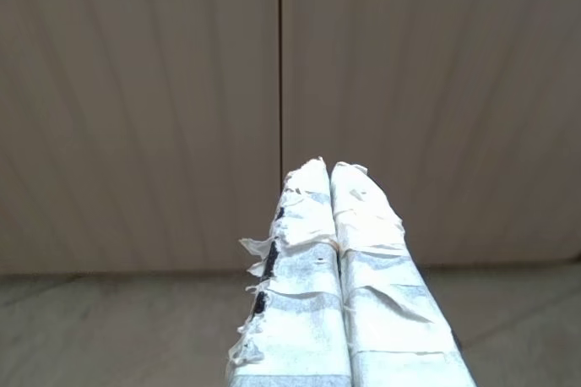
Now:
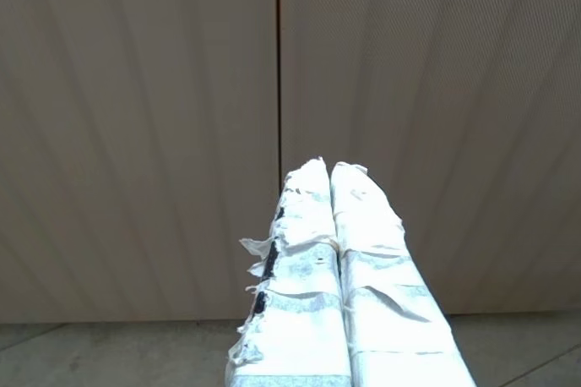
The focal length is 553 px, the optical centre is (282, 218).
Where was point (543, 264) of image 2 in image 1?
[527, 210]
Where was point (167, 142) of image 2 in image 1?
[178, 78]
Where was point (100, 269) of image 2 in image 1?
[112, 213]
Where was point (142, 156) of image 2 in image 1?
[154, 93]
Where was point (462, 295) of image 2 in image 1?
[449, 249]
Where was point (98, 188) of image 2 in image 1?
[113, 126]
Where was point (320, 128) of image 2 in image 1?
[317, 65]
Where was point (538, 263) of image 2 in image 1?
[522, 210]
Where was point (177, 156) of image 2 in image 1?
[187, 93]
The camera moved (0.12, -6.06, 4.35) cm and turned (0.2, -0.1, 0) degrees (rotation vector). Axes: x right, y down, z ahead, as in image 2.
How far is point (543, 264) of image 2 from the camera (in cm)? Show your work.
Match in image 1: (527, 210)
Lens distortion: small
Corrected for the turn = (527, 210) rotated by (-0.2, 0.1, 0) degrees = (528, 212)
Disparity in y = 212 - 264 = -52 px
Pixels from centre = 212 - 218 = -6 px
Depth = (focal length * move down - pixels from centre * move ahead) / disparity = (553 * (-6.06) - (-6) * 4.35) / (-52) = (-3351.18 - (-26.1)) / (-52) = -3325.08 / (-52) = 63.9 cm
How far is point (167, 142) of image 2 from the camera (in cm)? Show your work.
Match in image 1: (178, 78)
Lens distortion: small
Corrected for the turn = (178, 78) rotated by (-0.2, 0.1, 0) degrees = (179, 80)
Disparity in y = 80 - 142 = -62 px
Pixels from centre = 80 - 218 = -138 px
Depth = (focal length * move down - pixels from centre * move ahead) / disparity = (553 * (-6.06) - (-138) * 4.35) / (-62) = (-3351.18 - (-600.3)) / (-62) = -2750.88 / (-62) = 44.4 cm
